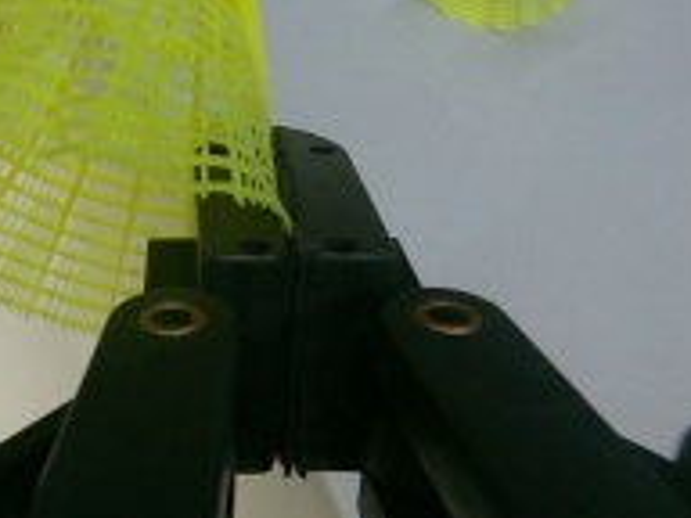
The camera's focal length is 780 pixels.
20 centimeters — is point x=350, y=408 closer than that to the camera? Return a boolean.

True

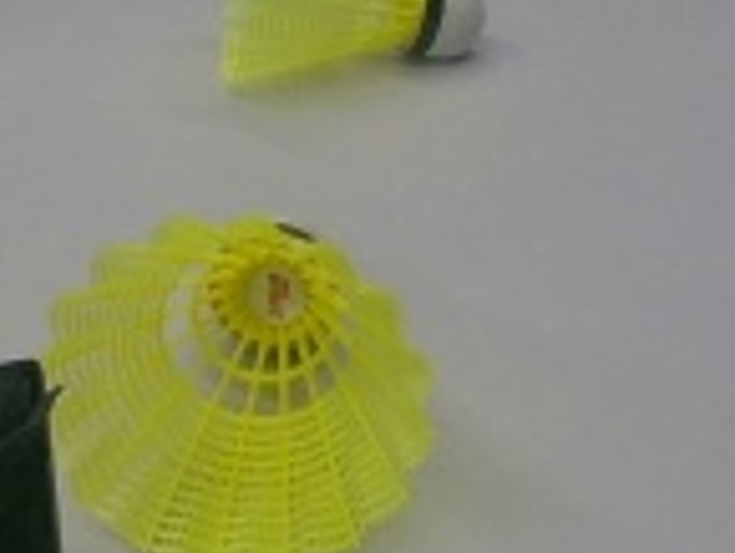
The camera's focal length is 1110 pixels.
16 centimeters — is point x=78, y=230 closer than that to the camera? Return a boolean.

False

